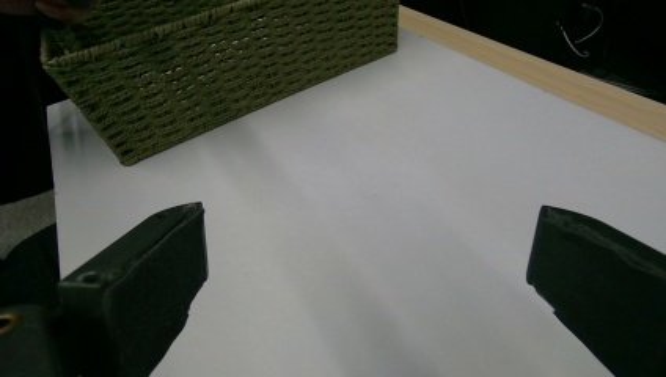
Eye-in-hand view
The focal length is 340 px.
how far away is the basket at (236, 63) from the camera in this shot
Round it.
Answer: About 37 centimetres from the camera.
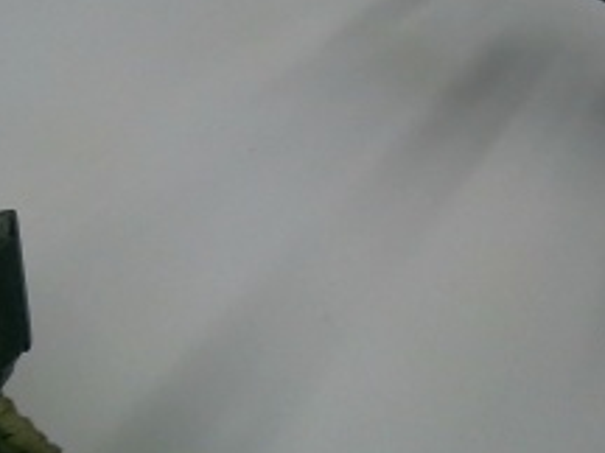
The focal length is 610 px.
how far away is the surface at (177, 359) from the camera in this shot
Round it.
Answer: About 25 centimetres from the camera.
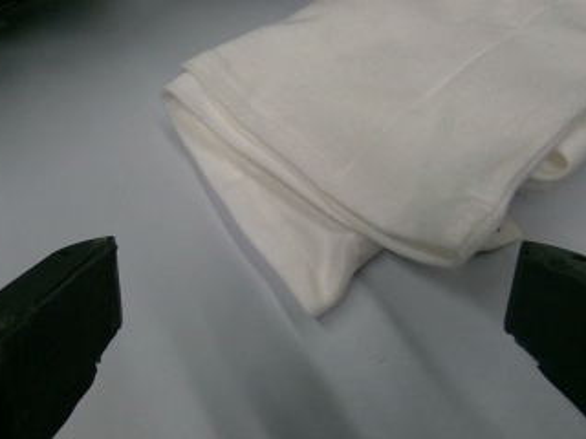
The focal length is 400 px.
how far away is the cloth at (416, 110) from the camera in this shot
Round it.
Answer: About 15 centimetres from the camera.
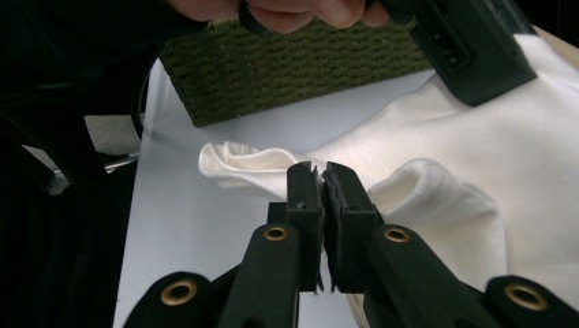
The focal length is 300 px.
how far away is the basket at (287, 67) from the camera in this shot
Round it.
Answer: About 34 centimetres from the camera.
